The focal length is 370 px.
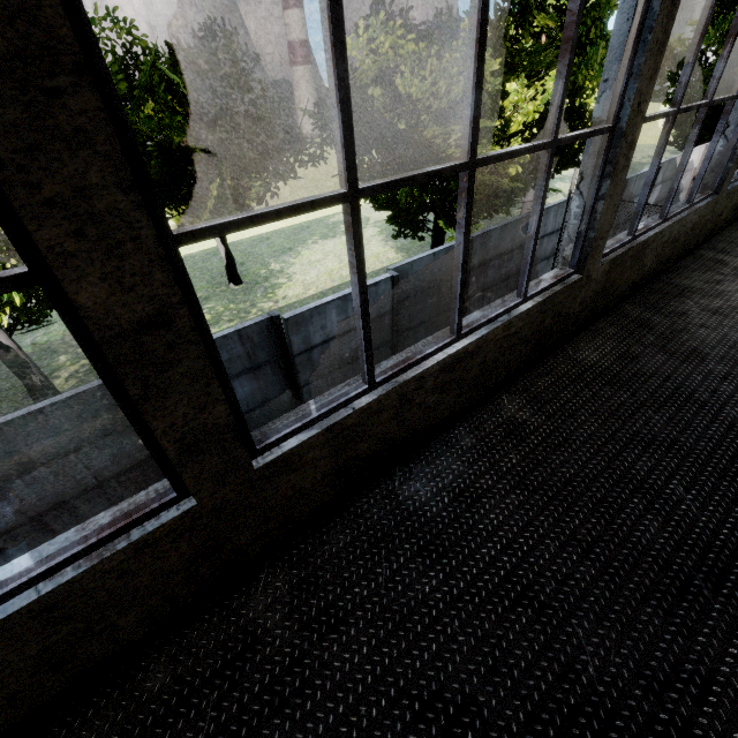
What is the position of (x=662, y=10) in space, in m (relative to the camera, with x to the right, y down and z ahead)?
(2.16, -2.63, 2.71)

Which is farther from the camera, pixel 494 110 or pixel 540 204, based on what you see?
pixel 494 110

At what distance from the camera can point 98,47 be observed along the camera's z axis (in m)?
1.12

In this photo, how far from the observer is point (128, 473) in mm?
6793

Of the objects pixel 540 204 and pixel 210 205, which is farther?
pixel 210 205

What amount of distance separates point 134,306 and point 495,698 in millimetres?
2625

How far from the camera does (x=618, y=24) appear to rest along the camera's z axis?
113 inches

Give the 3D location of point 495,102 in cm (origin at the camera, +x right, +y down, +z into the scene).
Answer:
(288, -608, 841)

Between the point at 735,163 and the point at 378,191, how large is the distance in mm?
6875

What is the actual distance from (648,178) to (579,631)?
4.57 meters

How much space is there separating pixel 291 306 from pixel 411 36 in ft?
32.0

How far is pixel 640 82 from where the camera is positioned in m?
2.95

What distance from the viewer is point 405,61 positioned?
27.5 ft

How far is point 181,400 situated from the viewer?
1715 mm

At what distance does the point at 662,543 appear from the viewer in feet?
8.39

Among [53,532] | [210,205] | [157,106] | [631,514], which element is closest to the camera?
[631,514]

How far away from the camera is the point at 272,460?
2.25 m

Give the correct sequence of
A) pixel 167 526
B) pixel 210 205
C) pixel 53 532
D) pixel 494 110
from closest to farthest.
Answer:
pixel 167 526, pixel 53 532, pixel 494 110, pixel 210 205

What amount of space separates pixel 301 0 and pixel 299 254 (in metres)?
71.0

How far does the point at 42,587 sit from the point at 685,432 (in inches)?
183

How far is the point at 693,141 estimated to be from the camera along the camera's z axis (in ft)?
14.4

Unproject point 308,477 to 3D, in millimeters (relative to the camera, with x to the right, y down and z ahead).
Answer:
(-417, 750, 2541)
